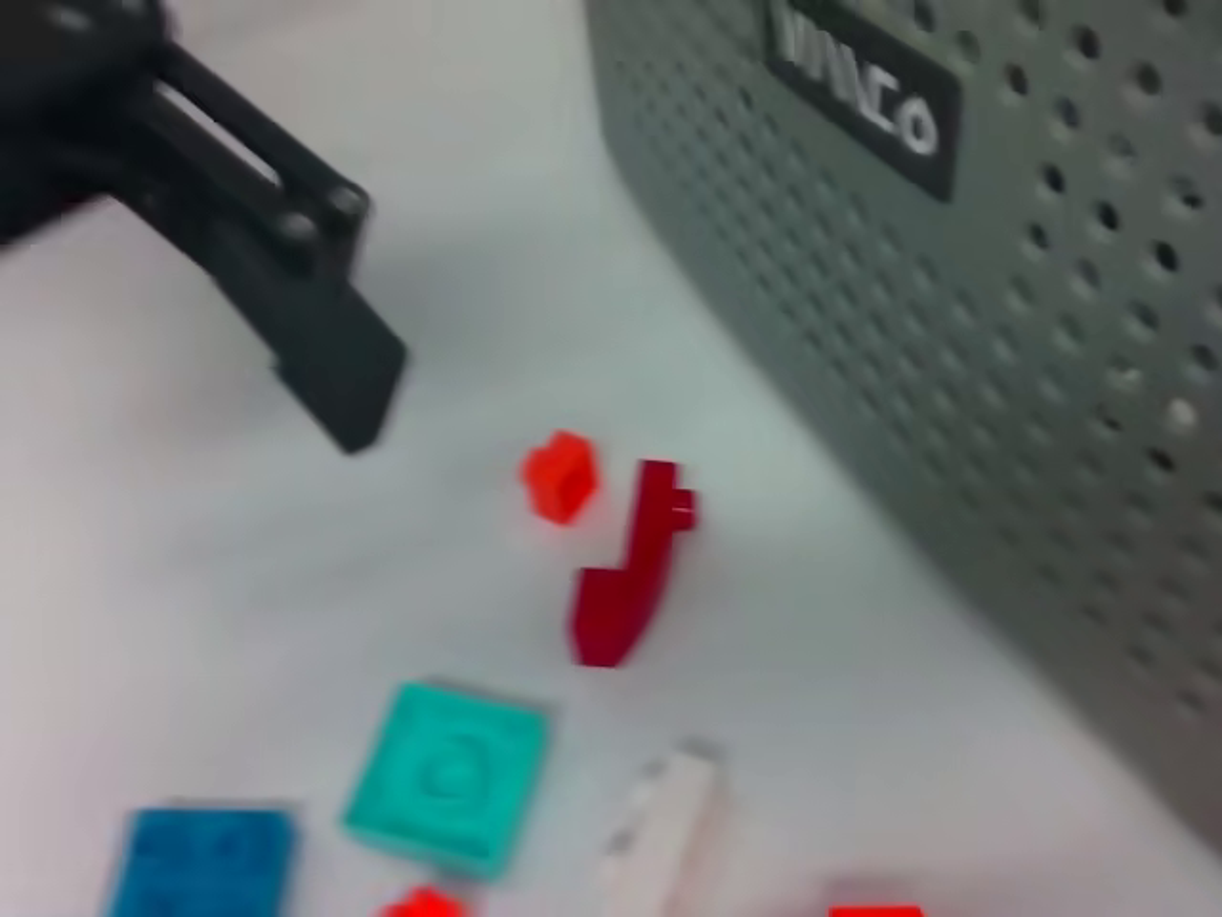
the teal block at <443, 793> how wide 3 cm
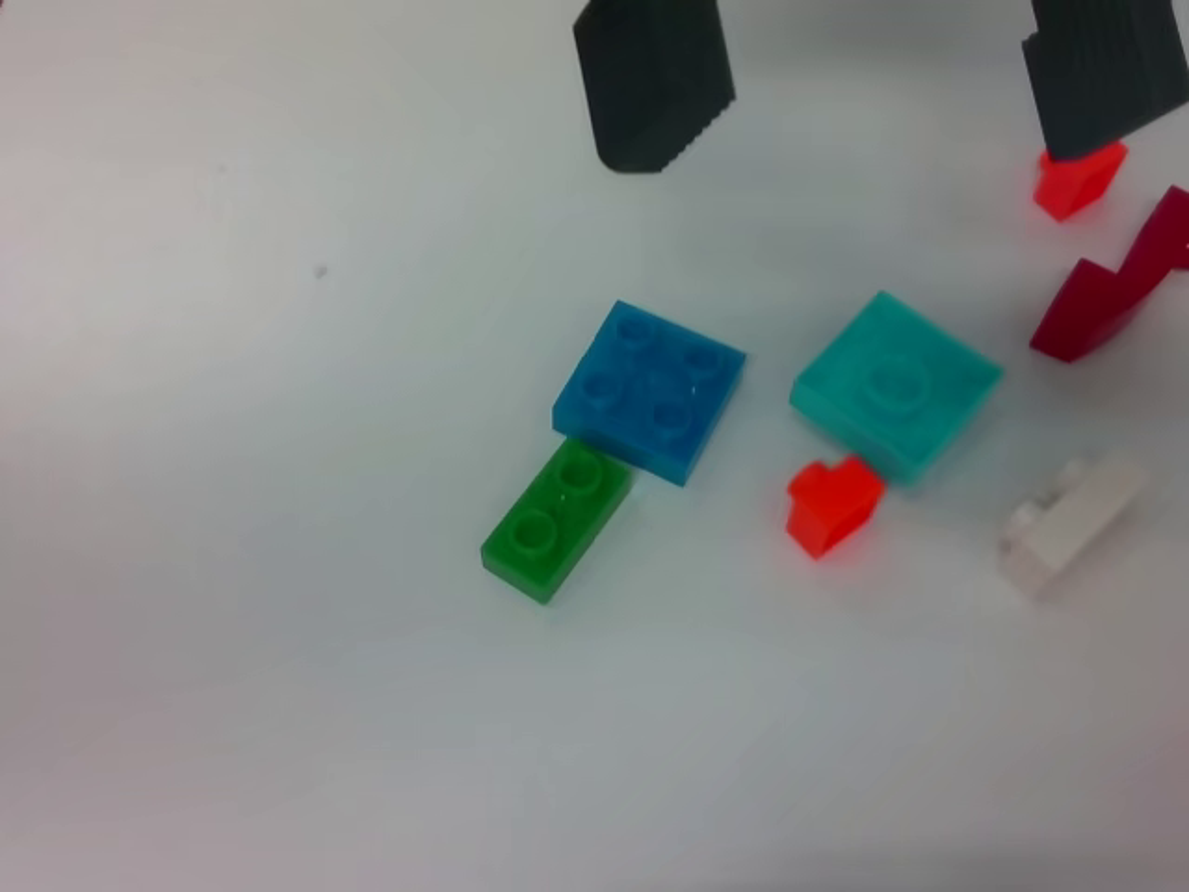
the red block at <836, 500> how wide 2 cm
